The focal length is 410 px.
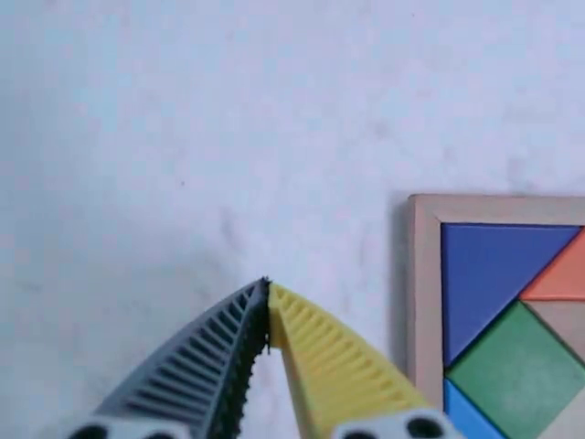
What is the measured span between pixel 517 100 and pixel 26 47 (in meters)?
0.185

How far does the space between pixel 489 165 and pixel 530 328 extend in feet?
0.192

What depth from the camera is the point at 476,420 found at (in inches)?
5.41

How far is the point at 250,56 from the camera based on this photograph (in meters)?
0.155

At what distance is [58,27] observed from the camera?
0.156 meters

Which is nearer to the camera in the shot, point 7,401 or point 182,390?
point 182,390

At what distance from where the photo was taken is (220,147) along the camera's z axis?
0.153 meters

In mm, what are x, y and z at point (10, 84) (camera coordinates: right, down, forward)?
(-105, -51, 154)

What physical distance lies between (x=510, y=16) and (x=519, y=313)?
0.361ft

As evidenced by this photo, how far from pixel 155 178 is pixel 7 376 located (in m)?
0.087

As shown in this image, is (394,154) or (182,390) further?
(394,154)

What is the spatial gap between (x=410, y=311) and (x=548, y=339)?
0.046 meters

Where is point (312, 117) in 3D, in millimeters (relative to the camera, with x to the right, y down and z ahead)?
(7, -38, 154)

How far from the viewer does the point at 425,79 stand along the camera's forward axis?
155 mm

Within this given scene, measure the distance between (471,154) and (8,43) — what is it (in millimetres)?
178

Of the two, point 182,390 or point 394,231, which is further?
point 394,231

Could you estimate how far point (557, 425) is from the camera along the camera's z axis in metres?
0.139

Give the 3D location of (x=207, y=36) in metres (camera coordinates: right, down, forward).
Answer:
(-0.032, -0.069, 0.156)

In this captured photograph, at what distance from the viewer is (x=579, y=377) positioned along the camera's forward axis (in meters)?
0.139

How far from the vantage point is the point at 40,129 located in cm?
15.3

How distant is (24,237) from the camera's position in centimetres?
15.0
